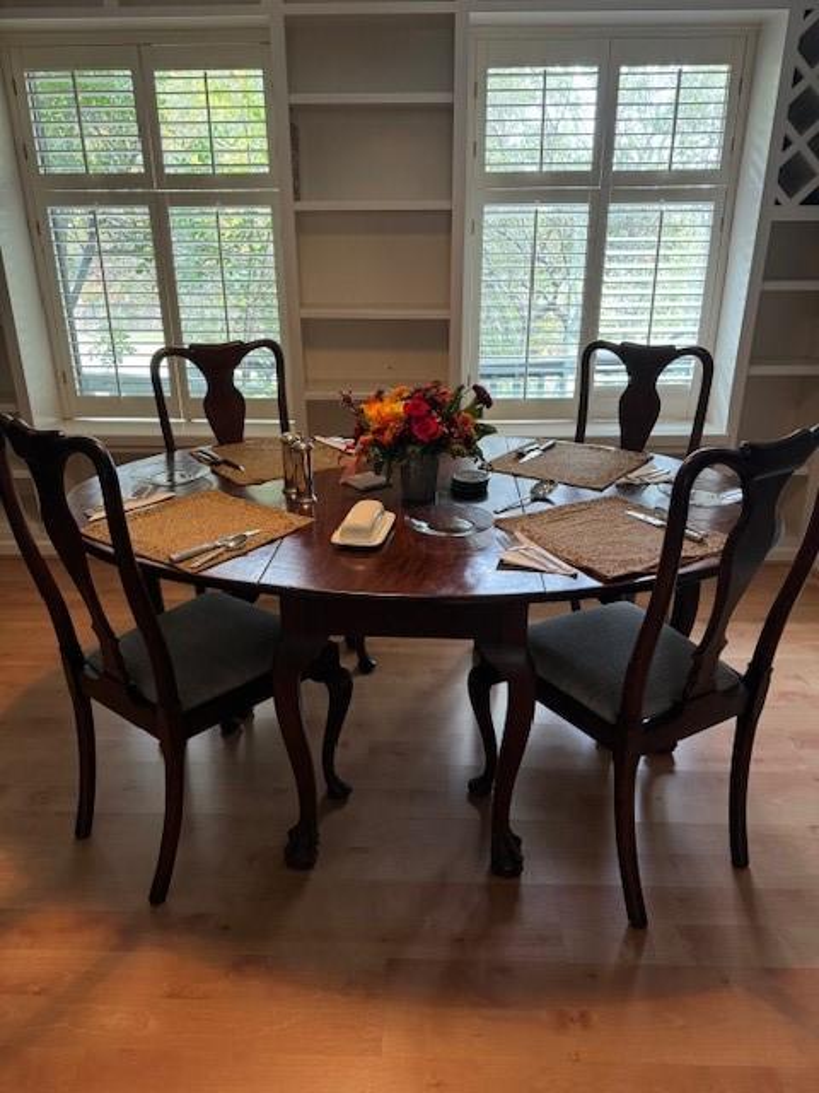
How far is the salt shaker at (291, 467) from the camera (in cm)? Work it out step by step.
Edges: (290, 432), (290, 494)
True size parallel to the image plane ≈ 15.8 cm
Size in pixels = 494 − 432 = 62 px
Focal length ≈ 720 px
Distance = focal length × true size ÷ size in pixels = 720 × 15.8 ÷ 62 = 183.5 cm
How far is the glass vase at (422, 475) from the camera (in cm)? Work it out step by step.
Edges: (419, 451), (419, 506)
True size parallel to the image plane ≈ 13.5 cm
Size in pixels = 506 − 451 = 55 px
Distance = focal length × true size ÷ size in pixels = 720 × 13.5 ÷ 55 = 176.7 cm
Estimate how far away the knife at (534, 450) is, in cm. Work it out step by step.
Edges: (517, 458), (556, 442)
True size parallel to the image plane ≈ 12.5 cm
Size in pixels = √((556 − 517)² + (458 − 442)²) = 42 px
Distance = focal length × true size ÷ size in pixels = 720 × 12.5 ÷ 42 = 214.3 cm
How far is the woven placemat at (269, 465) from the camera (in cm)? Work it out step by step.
Edges: (216, 473), (338, 451)
True size parallel to the image plane ≈ 36.2 cm
Size in pixels = √((338 − 216)² + (473 − 451)²) = 124 px
Distance = focal length × true size ÷ size in pixels = 720 × 36.2 ÷ 124 = 210.2 cm
